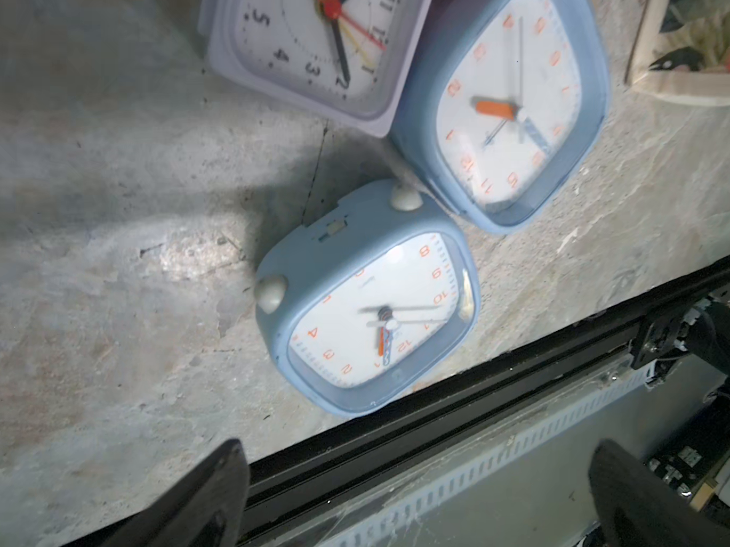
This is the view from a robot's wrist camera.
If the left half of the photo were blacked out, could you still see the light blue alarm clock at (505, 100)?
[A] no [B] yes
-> B
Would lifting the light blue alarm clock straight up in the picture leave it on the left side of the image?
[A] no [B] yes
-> A
